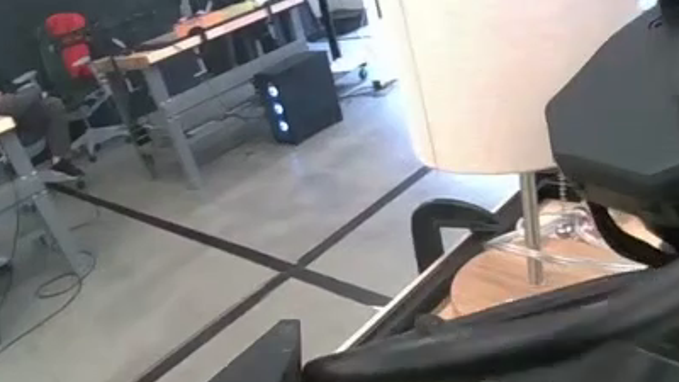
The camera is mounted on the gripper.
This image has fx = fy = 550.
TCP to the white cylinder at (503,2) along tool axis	23 cm
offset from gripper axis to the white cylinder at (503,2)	9 cm to the right / 8 cm up
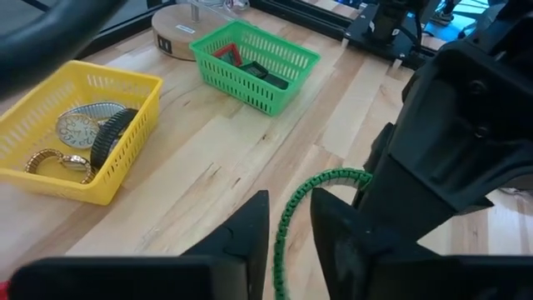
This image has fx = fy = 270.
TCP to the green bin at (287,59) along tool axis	34 cm
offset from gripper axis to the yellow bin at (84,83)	23 cm to the left / 2 cm up
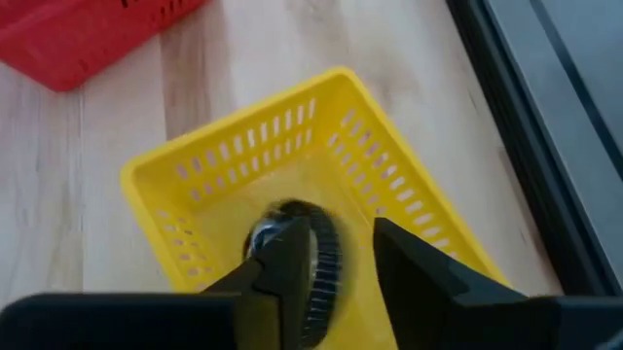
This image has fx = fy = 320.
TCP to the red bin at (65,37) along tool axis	8 cm
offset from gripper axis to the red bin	13 cm to the left / 7 cm up
